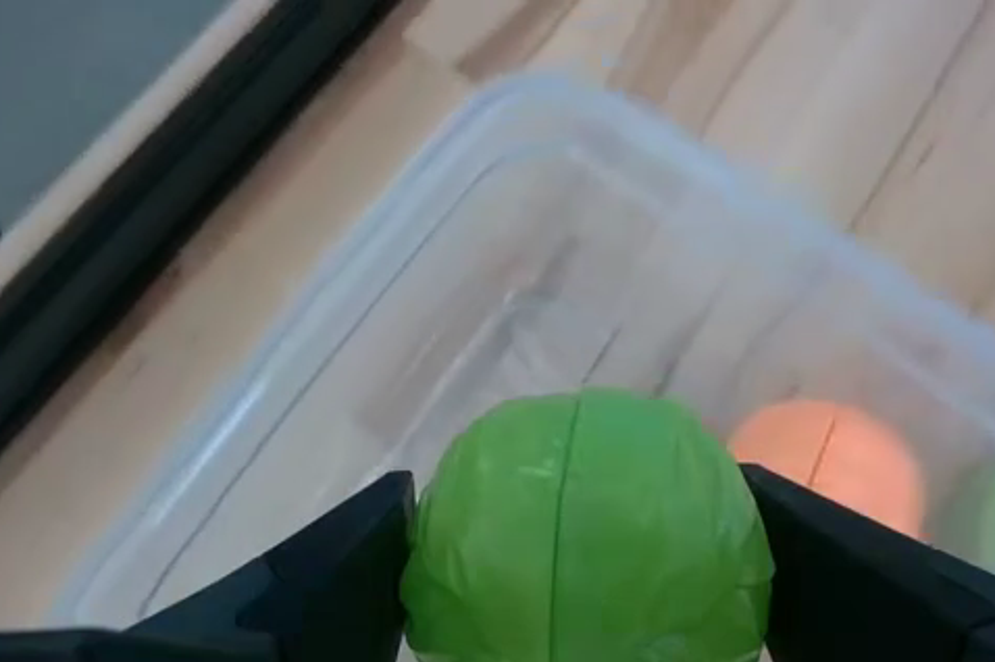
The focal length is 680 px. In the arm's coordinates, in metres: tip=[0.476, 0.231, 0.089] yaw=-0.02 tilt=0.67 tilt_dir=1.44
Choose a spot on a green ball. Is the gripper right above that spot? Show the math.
Green ball: at (579, 561)
Spot straight below the gripper: (570, 499)
Error right in the image ≈ -0.005 m
Error up in the image ≈ -0.011 m
Image right, in the arm's axes = (cos(yaw), sin(yaw)) = (cos(-0.02), sin(-0.02)) = (1.000, -0.020)
Image up, in the arm's axes = (-sin(yaw), cos(yaw)) = (0.020, 1.000)
Move = error right · image right + error up · image up = -0.005 · (1.000, -0.020) + (-0.011) · (0.020, 1.000) = (-0.005, -0.011) m
Goal = tip + move = (0.476, 0.231) + (-0.005, -0.011) = (0.471, 0.220) m
Distance to move = √((-0.005)² + (-0.011)²) = 0.012 m
Lined up (within 0.02 m)? 0.012 < 0.02, so yes
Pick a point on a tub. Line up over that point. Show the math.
Tub: at (356, 396)
Spot straight below the gripper: (570, 499)
Error right in the image ≈ -0.048 m
Error up in the image ≈ 0.042 m
Image right, in the arm's axes = (cos(yaw), sin(yaw)) = (cos(-0.02), sin(-0.02)) = (1.000, -0.020)
Image up, in the arm's axes = (-sin(yaw), cos(yaw)) = (0.020, 1.000)
Move = error right · image right + error up · image up = -0.048 · (1.000, -0.020) + 0.042 · (0.020, 1.000) = (-0.047, 0.043) m
Goal = tip + move = (0.476, 0.231) + (-0.047, 0.043) = (0.429, 0.274) m
Distance to move = √((-0.047)² + 0.043²) = 0.064 m
Lined up before the move (within 0.02 m)? 0.064 ≥ 0.02, so no
